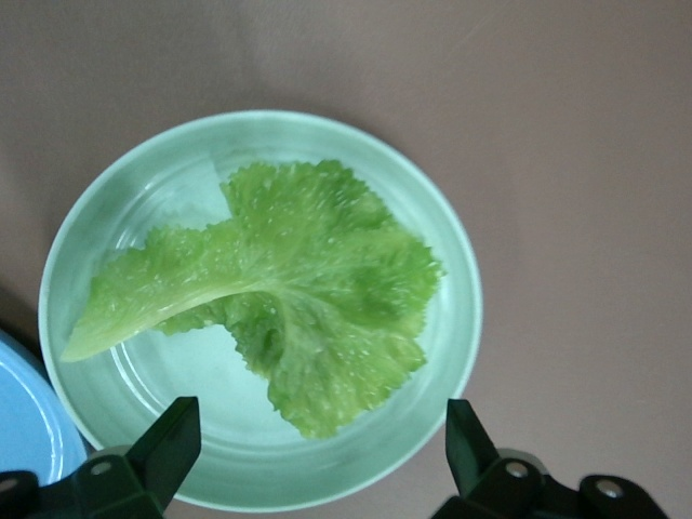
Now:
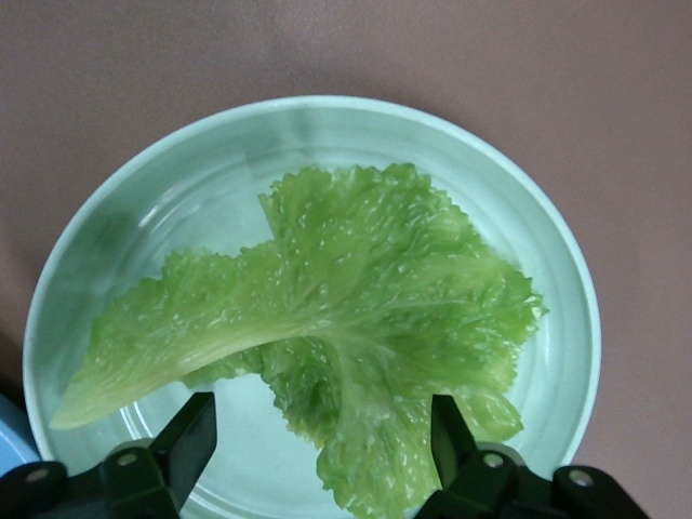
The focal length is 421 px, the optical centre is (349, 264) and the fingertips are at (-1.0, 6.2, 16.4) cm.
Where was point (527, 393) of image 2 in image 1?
[434, 337]
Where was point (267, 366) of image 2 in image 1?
[228, 315]
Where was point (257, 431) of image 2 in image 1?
[222, 372]
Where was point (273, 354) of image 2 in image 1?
[232, 306]
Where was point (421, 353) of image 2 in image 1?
[349, 305]
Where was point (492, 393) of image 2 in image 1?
[403, 336]
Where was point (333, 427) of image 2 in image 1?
[278, 361]
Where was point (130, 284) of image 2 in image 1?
[120, 253]
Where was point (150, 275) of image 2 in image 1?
[136, 245]
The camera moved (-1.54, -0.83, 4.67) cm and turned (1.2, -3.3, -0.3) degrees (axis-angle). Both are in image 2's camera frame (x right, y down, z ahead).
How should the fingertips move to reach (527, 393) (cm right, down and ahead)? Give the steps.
Match in image 1: (434, 337)
Lens distortion: small
With the camera's turn undone = (434, 337) rotated by (-1.2, 3.3, 0.3) degrees = (460, 348)
Shift in x = 460 − 527 = -67 px
Pixels from centre = 460 − 349 = 111 px
Depth = (focal length × move right − pixels from centre × move ahead) ÷ shift = (421 × (-1.54) − 111 × 4.67) ÷ (-67) = (-648.34 − 518.37) ÷ (-67) = -1166.71 ÷ (-67) = 17.4 cm
Right of the camera = (x − centre x) × depth ÷ focal length = (527 − 349) × 17.4 ÷ 421 = 7.4 cm
Down from the camera = (y − centre y) × depth ÷ focal length = (393 − 264) × 17.4 ÷ 421 = 5.3 cm
From the fingertips = (right, down, depth) − fingertips = (7.4, 5.3, 17.4) − (-1.0, 6.2, 16.4) = (8.4, -0.9, 1.0) cm
If I closed now, would that point be between the fingertips? no
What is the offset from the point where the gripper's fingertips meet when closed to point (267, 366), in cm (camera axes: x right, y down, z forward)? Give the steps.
Match in image 1: (228, 315)
Lens distortion: small
With the camera's turn undone = (228, 315) rotated by (-1.2, 3.3, 0.3) degrees = (253, 323)
Shift in y = 323 − 366 = -43 px
Pixels from centre = 323 − 264 = 59 px
Depth = (focal length × move down − pixels from centre × move ahead) ÷ shift = (421 × (-0.83) − 59 × 4.67) ÷ (-43) = (-349.43 − 275.53) ÷ (-43) = -624.96 ÷ (-43) = 14.5 cm
Right of the camera = (x − centre x) × depth ÷ focal length = (267 − 349) × 14.5 ÷ 421 = -2.8 cm
Down from the camera = (y − centre y) × depth ÷ focal length = (366 − 264) × 14.5 ÷ 421 = 3.5 cm
From the fingertips = (right, down, depth) − fingertips = (-2.8, 3.5, 14.5) − (-1.0, 6.2, 16.4) = (-1.8, -2.7, -1.9) cm
If I closed now, would that point be between the fingertips? no
